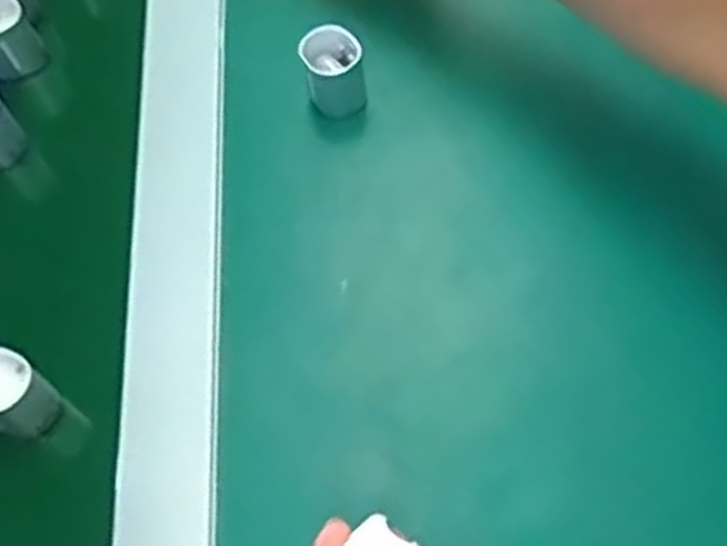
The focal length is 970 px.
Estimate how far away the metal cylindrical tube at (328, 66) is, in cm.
49.5
